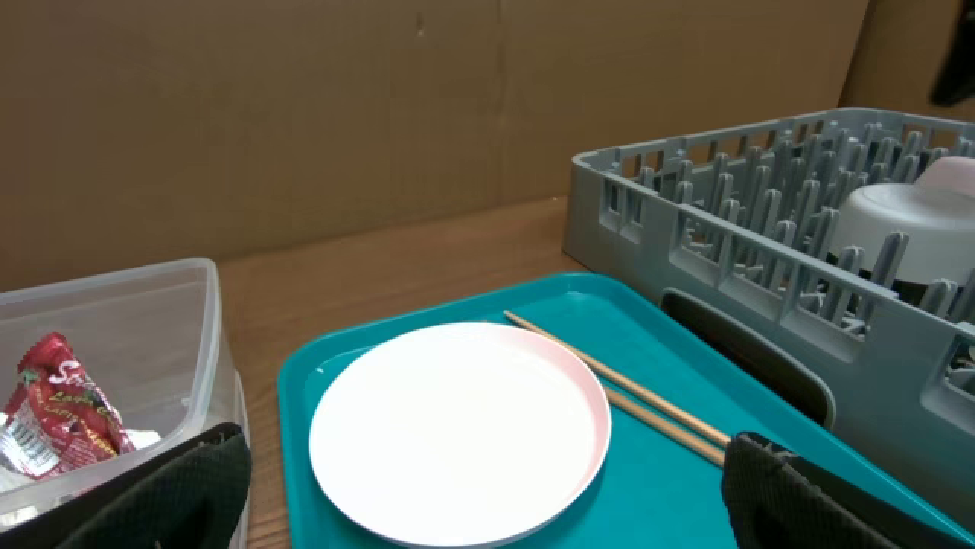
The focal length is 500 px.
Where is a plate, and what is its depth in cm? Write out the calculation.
Position in the image: (459, 441)
Edges: (310, 435), (608, 435)
Apparent size = 608 − 310 = 298 px
True size ≈ 17.9 cm
Depth = focal length × true size / apparent size = 500 × 17.9 / 298 = 30.0 cm
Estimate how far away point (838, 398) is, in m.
0.307
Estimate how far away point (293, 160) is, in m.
0.549
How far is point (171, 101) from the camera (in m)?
0.482
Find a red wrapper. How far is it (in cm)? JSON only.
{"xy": [63, 435], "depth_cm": 24.4}
